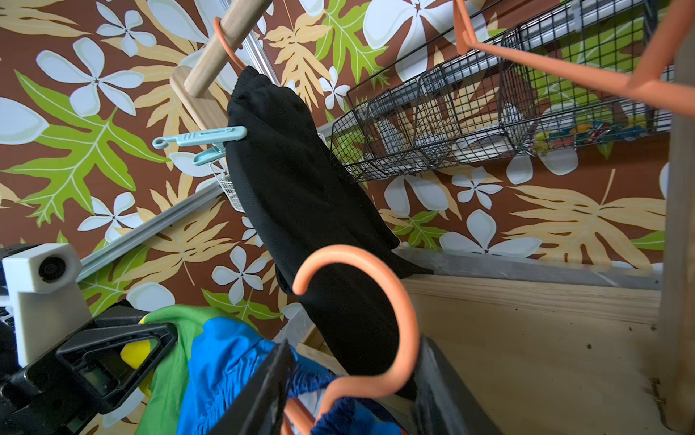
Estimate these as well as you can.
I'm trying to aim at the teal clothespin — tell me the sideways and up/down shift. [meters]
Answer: 0.120 m to the left and 0.051 m up, then it's aligned.
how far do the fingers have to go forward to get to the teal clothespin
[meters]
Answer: Close to 0.156 m.
